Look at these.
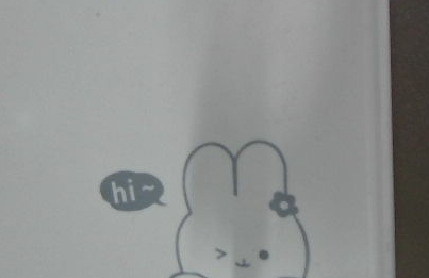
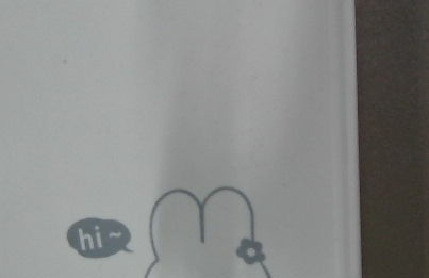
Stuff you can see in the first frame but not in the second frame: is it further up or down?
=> Down
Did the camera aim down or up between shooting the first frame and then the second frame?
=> Up
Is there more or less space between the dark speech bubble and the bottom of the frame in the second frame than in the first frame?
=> Less
